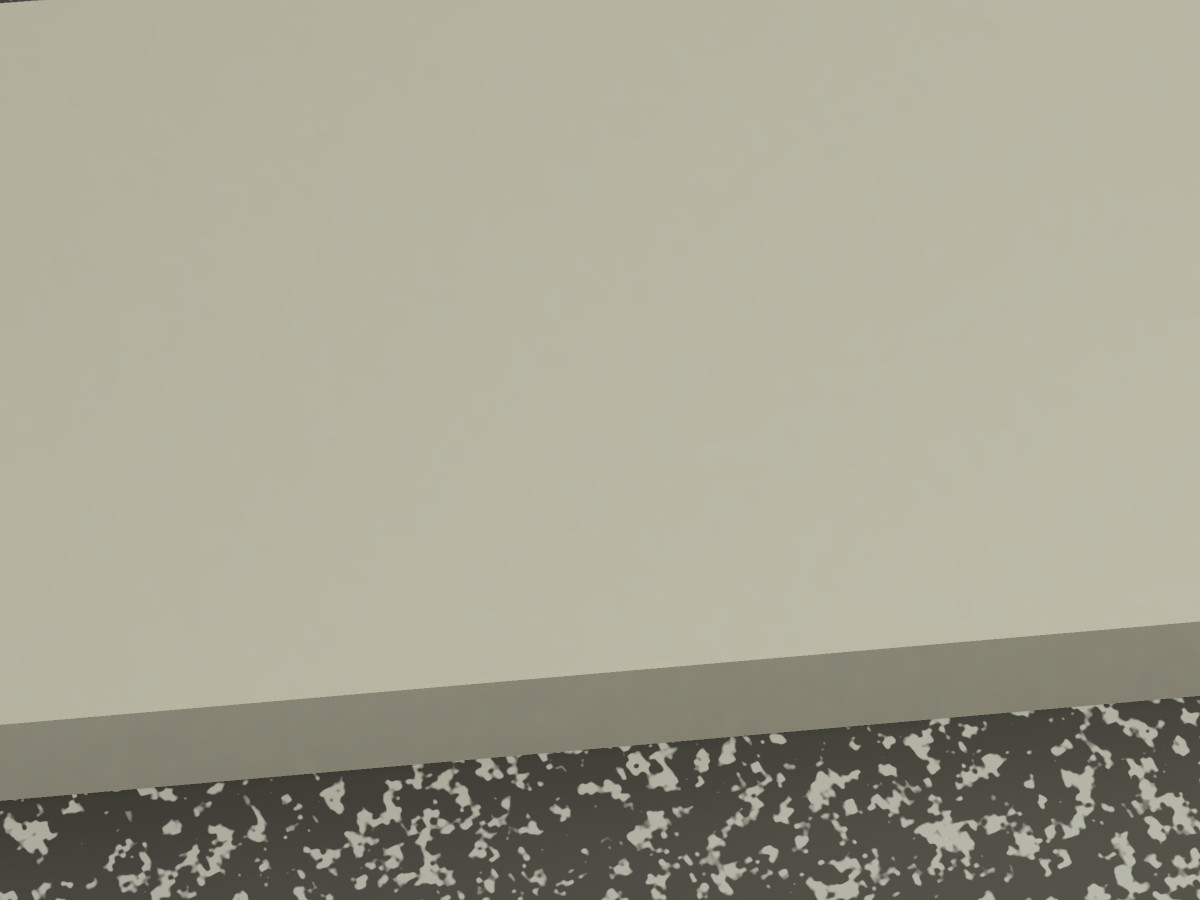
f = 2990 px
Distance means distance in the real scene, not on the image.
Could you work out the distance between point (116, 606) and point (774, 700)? approximately 11.4 centimeters
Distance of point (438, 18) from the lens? approximately 57.1 centimeters
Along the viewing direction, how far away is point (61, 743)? approximately 50.4 centimeters
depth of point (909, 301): approximately 53.9 centimeters
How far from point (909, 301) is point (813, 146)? approximately 3.8 centimeters
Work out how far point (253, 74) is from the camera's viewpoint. approximately 56.4 centimeters
